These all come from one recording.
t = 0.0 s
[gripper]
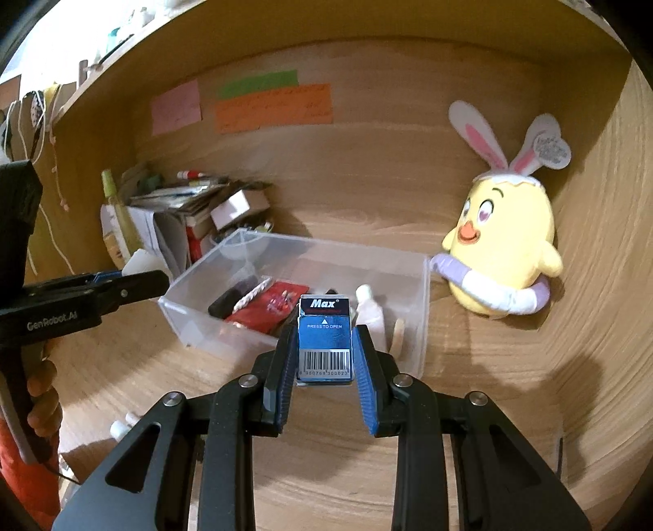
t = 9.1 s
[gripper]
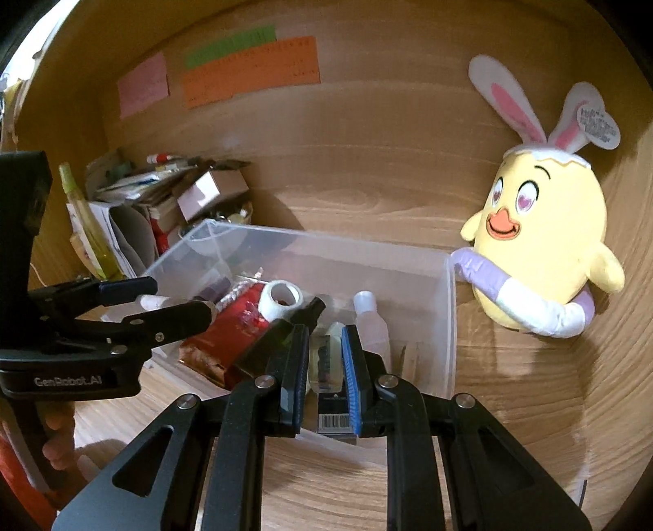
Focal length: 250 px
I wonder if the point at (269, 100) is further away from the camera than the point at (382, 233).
No.
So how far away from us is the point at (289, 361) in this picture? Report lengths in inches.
Around 3.5 inches.
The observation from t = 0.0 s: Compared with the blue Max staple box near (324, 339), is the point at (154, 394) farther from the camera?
Yes.
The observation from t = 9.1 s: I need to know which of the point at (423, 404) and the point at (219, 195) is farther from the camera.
The point at (219, 195).
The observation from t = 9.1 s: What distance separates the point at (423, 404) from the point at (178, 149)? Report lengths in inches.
Around 17.1 inches.
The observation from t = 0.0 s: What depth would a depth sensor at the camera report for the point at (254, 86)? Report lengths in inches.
Around 12.2 inches.
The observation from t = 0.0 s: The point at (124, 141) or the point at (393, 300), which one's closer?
The point at (393, 300).
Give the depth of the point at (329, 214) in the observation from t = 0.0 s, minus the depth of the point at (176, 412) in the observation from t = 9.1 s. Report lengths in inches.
13.8 inches.
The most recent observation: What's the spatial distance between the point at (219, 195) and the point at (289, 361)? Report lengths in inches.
Around 10.0 inches.
